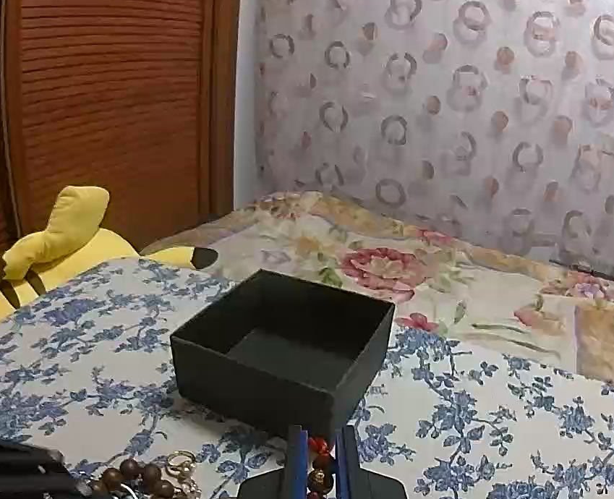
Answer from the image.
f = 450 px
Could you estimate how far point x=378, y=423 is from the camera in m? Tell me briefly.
It's about 0.30 m away.
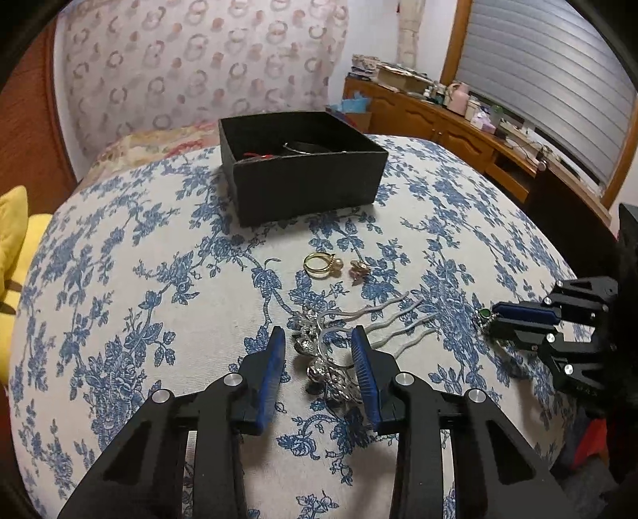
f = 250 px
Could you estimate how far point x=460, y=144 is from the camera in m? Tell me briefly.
It's about 1.09 m away.
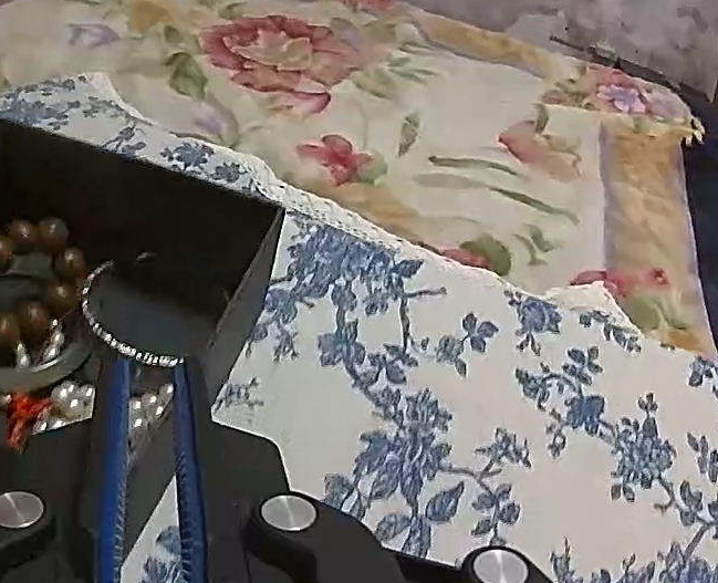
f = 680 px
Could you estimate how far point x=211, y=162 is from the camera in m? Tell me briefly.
It's about 0.73 m away.
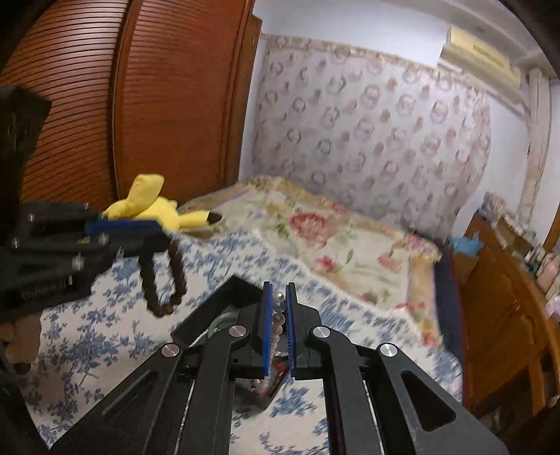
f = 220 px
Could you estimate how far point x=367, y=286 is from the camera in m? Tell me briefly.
It's about 0.79 m away.
